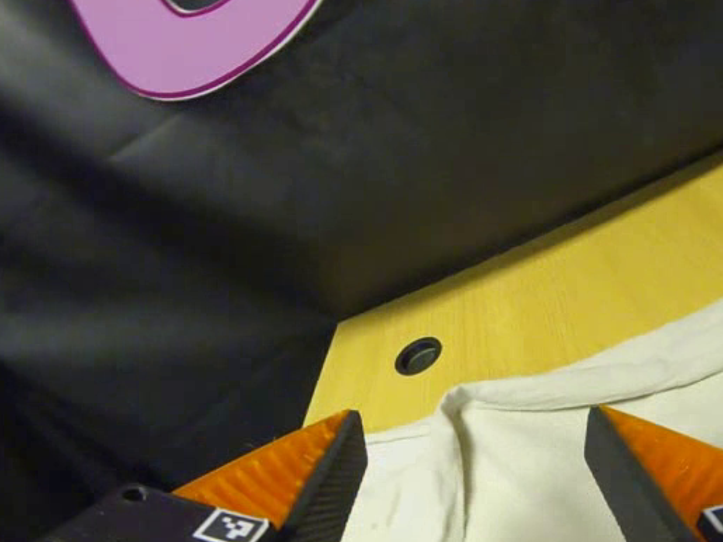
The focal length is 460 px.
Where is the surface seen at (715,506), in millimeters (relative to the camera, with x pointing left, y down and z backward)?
(-73, 66, -65)

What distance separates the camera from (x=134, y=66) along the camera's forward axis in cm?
35.6

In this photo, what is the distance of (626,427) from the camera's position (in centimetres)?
11.3

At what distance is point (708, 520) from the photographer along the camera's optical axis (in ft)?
0.190

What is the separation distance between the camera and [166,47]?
1.134 ft

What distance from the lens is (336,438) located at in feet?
0.427

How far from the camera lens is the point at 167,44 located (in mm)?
344

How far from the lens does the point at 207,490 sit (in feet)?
0.327

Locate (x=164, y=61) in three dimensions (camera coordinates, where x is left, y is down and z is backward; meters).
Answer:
(0.200, -0.210, -0.354)

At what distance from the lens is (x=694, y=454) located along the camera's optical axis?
3.51 inches

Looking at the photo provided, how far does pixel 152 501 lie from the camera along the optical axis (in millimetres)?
82
